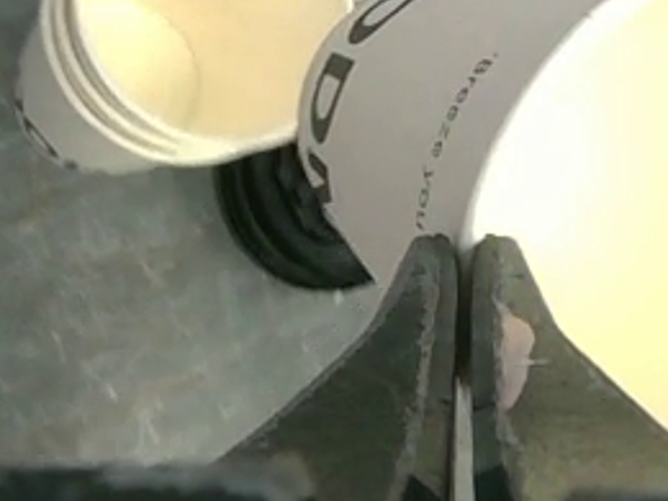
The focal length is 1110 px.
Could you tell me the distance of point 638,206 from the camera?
20.9 cm

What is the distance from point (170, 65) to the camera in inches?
16.67

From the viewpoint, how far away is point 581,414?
3.35 inches

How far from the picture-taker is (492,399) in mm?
89

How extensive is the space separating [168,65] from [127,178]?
2.44 inches

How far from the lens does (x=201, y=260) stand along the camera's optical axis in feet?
1.560

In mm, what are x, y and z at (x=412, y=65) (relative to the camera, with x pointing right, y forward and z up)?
(12, 161, 27)

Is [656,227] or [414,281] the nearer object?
[414,281]

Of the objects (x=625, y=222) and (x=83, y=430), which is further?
(x=83, y=430)

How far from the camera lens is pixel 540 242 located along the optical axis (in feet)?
0.712

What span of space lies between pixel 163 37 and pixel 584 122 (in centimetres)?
24.9

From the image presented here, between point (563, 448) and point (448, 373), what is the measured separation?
0.89 inches

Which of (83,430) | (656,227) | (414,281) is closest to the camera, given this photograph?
(414,281)

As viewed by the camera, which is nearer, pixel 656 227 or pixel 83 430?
pixel 656 227

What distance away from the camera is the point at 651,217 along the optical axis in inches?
8.16

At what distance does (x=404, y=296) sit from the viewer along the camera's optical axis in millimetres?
114

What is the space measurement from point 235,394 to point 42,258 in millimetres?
95

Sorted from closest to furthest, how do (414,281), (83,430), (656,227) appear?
(414,281) → (656,227) → (83,430)

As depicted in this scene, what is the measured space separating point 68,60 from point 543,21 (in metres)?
0.217

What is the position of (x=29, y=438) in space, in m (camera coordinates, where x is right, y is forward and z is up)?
(-0.110, 0.440, -0.068)

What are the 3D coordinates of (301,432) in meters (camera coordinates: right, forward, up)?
(-0.002, 0.085, -0.013)

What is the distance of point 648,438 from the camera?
3.19 inches

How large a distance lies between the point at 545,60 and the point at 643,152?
3.02 inches
